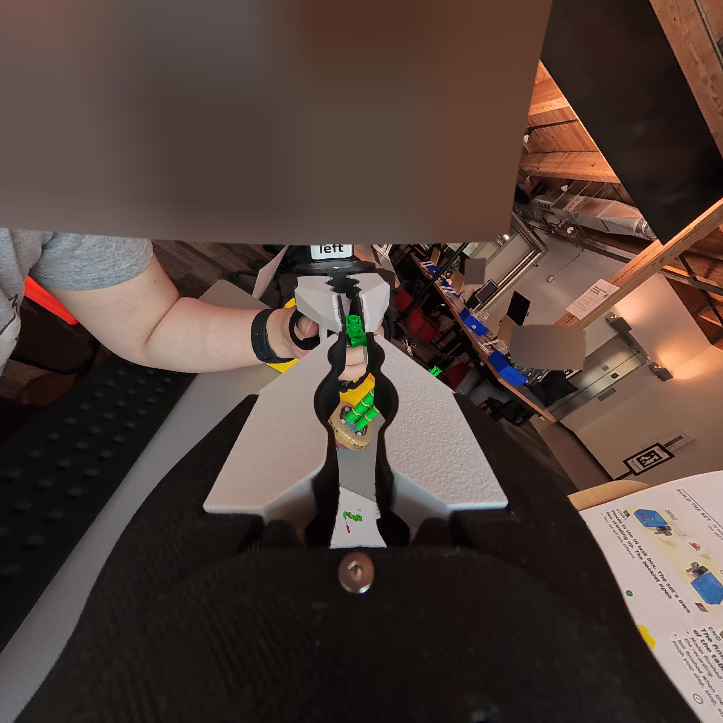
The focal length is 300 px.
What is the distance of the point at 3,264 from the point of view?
0.232 meters

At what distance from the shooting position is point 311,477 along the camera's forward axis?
0.070 meters

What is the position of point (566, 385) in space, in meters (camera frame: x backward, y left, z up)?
(-2.772, -1.870, -0.222)

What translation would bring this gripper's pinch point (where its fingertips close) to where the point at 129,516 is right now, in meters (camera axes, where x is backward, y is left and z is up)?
(-0.155, 0.234, -0.170)

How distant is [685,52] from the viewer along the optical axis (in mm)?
2114

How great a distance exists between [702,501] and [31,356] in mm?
935

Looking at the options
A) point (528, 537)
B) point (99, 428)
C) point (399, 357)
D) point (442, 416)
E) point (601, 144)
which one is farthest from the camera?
point (601, 144)

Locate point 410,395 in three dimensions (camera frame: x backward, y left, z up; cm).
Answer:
(-9.4, -1.5, -1.1)

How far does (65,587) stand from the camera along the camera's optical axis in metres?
0.249

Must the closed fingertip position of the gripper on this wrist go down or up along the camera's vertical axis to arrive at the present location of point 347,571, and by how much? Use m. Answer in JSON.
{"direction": "down", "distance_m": 0.049}

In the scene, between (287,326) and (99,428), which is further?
(99,428)

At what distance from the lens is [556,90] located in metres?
3.683

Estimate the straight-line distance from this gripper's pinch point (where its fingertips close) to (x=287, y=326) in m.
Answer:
0.168

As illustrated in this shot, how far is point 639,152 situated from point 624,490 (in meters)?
3.278

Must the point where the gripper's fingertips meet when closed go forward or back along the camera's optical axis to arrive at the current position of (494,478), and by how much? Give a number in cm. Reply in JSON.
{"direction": "back", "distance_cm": 8.4}

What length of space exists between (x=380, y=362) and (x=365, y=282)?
0.110 meters

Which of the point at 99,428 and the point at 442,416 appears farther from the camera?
the point at 99,428

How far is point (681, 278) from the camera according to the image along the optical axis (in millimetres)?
4420

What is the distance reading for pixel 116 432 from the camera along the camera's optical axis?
33.4cm

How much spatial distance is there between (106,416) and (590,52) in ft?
11.158

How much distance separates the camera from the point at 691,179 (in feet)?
8.296

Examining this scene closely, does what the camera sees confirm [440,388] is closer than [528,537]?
No

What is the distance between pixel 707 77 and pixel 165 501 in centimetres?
390.6

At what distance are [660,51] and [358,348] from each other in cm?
352.0

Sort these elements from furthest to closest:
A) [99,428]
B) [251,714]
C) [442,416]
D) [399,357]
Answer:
[99,428] → [399,357] → [442,416] → [251,714]

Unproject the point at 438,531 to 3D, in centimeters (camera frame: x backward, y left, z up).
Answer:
(-5.9, -1.5, -3.3)

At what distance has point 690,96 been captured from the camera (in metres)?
2.244
